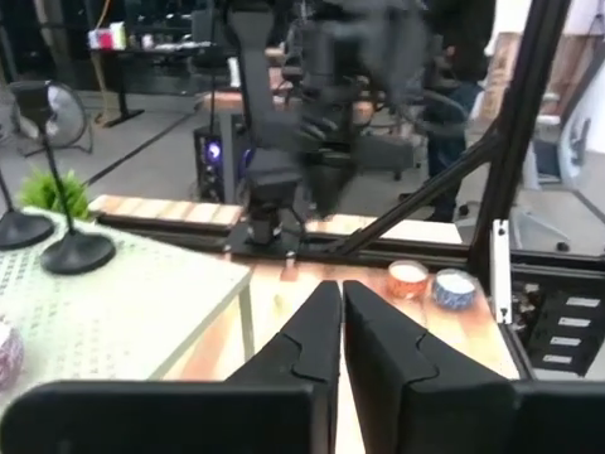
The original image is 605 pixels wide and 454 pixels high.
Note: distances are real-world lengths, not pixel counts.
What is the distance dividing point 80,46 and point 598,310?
202.58 inches

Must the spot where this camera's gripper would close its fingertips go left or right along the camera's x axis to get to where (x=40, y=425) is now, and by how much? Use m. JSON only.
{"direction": "left", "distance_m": 0.034}

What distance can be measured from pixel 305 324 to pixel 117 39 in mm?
4589

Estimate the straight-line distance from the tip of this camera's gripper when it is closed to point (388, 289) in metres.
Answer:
0.631

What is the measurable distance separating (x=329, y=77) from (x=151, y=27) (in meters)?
4.429

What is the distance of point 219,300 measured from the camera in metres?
0.380

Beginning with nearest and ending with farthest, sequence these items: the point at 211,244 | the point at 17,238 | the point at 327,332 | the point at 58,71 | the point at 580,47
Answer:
the point at 327,332 → the point at 17,238 → the point at 211,244 → the point at 580,47 → the point at 58,71

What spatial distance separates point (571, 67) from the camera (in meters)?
3.566

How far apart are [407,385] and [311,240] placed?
0.750 meters

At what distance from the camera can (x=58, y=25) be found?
14.179 ft

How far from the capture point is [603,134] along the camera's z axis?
12.317 feet

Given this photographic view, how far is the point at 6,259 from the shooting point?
0.425 metres

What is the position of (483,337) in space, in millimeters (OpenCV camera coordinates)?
(275, 168, 614)

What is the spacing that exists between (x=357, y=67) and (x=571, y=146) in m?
2.815

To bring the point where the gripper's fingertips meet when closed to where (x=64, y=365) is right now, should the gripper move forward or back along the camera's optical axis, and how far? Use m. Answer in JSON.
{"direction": "forward", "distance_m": 0.194}

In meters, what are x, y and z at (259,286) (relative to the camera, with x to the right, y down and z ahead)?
(-0.075, 0.104, 0.706)

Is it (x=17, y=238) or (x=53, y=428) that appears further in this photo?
(x=17, y=238)

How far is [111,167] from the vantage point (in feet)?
11.256

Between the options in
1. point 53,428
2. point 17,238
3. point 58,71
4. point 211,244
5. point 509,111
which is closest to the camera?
point 53,428

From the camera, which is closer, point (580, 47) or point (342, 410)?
point (342, 410)

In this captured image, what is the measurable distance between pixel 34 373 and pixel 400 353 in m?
0.323

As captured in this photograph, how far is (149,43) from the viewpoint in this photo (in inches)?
158.27

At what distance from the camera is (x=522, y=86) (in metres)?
0.542

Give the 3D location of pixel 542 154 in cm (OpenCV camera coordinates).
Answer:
(156.2, -47.1, 263.6)

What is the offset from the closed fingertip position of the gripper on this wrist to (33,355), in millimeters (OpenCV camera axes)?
(-218, 78, 202)

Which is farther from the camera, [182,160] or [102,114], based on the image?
[102,114]

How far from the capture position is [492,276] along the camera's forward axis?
672 millimetres
